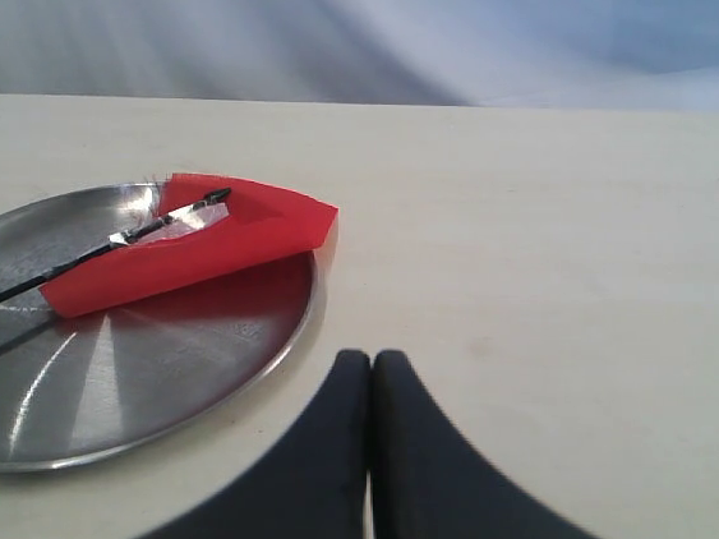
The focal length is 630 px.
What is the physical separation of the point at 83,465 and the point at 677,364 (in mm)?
324

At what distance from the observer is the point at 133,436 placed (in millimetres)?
323

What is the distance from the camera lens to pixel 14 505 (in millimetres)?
299

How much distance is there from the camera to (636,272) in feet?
1.431

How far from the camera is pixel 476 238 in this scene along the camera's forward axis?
469 mm

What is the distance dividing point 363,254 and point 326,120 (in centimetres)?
23.8

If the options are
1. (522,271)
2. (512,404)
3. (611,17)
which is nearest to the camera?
(512,404)

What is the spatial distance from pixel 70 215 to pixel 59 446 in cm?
21.2

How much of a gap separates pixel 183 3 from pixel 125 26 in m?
0.105

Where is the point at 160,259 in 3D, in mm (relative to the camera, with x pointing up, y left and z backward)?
(6, 128, -404)

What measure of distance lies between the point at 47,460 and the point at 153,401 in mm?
55

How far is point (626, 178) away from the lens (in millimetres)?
542

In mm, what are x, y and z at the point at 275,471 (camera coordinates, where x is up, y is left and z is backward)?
(-24, 10, -78)

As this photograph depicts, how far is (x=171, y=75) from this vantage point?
1.051 meters

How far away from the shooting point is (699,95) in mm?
1011

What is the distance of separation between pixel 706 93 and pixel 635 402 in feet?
2.801

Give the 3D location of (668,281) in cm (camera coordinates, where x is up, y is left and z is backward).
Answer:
(-0.8, -20.7, -42.8)

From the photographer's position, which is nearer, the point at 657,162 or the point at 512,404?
the point at 512,404

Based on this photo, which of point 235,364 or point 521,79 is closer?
point 235,364

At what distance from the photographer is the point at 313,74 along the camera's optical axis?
1048 mm

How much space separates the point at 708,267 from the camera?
44.0 cm

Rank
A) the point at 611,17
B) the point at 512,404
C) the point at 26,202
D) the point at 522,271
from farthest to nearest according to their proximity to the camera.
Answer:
the point at 611,17, the point at 26,202, the point at 522,271, the point at 512,404

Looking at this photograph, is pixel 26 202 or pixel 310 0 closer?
pixel 26 202
